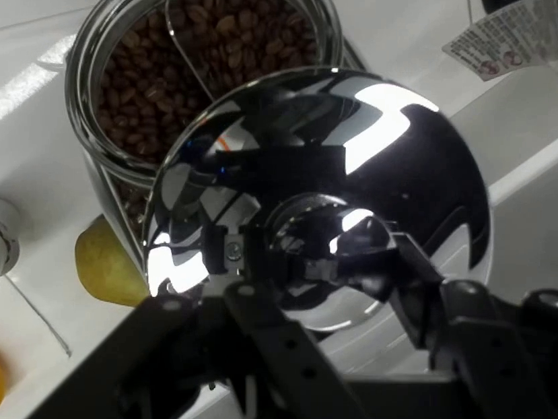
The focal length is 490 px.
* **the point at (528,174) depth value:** 13.4in
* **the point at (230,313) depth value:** 4.6in
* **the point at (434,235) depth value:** 7.7in
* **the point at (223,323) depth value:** 4.7in
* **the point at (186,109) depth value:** 10.6in
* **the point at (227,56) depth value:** 10.1in
